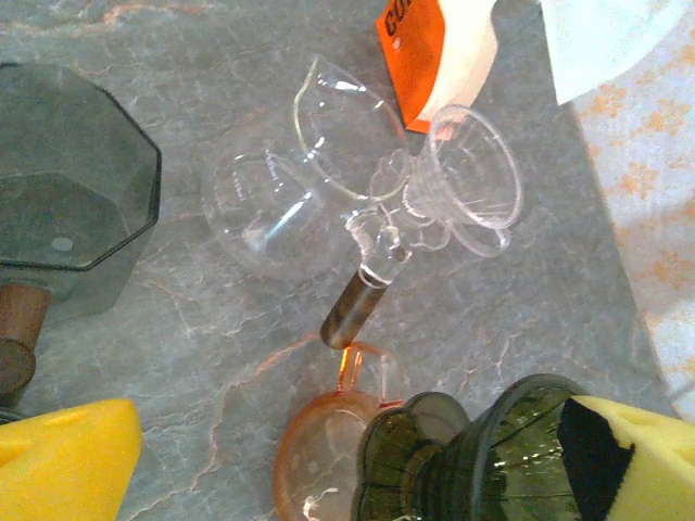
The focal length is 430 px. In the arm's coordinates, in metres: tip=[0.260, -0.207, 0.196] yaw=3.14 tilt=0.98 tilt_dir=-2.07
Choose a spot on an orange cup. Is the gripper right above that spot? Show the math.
Orange cup: pixel (320, 461)
Spot straight below the gripper: (157, 423)
Offset right in the picture: about 0.104 m
Offset up in the picture: about -0.024 m
Picture right, in the arm's axes = (cos(yaw), sin(yaw)) = (cos(3.14), sin(3.14)) = (-1.000, 0.002)
Picture up, in the arm's axes = (-sin(yaw), cos(yaw)) = (-0.002, -1.000)
Move = offset right * picture right + offset up * picture up = 0.104 * (-1.000, 0.002) + (-0.024) * (-0.002, -1.000) = (-0.104, 0.024) m
Goal = tip + move = (0.260, -0.207) + (-0.104, 0.024) = (0.156, -0.183) m
Length of the move = sqrt((-0.104)^2 + 0.024^2) = 0.107 m
Lined up (within 0.02 m)? 0.107 >= 0.02, so no
